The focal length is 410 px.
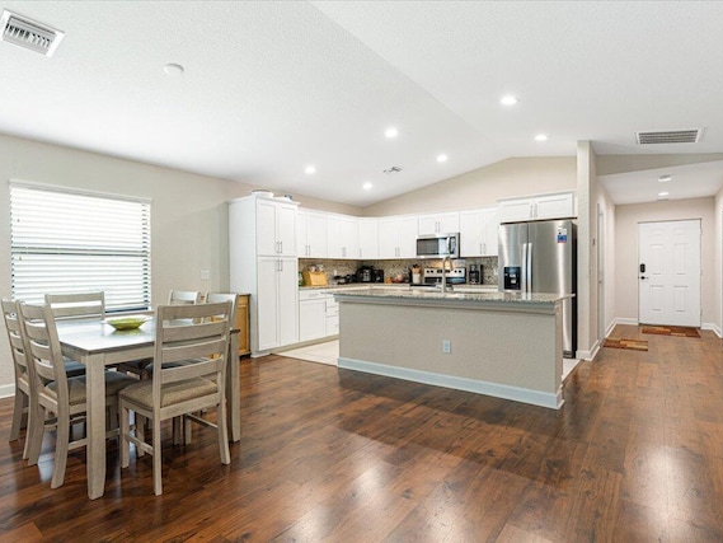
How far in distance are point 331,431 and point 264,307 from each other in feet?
9.06

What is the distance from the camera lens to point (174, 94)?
3.34 meters

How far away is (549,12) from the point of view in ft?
8.15

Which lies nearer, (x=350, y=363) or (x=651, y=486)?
(x=651, y=486)

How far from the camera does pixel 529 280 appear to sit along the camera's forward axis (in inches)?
218

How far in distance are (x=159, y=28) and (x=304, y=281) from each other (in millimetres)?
4349

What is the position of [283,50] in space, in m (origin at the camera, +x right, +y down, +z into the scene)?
(-0.58, -1.65, 3.03)

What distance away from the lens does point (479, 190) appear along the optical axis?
22.1 ft

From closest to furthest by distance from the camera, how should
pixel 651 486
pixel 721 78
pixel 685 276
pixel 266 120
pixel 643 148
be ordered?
pixel 651 486 → pixel 721 78 → pixel 266 120 → pixel 643 148 → pixel 685 276

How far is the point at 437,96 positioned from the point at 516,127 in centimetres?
128

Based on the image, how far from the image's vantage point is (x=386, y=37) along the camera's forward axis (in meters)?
2.94

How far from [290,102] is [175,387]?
2738 millimetres

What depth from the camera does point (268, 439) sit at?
2.83 metres

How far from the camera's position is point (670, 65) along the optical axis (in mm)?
2971

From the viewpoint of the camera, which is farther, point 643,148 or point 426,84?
point 643,148

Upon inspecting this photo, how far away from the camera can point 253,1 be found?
2522 mm

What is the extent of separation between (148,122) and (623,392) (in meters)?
5.11

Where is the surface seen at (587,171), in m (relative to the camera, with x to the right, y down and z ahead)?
(2.70, -1.20, 5.05)

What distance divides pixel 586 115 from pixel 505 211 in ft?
6.59

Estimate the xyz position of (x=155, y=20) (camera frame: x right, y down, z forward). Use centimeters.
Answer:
(-130, -158, 253)

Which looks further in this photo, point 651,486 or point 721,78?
point 721,78

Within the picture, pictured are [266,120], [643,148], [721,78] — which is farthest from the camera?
[643,148]

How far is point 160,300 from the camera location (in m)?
4.83
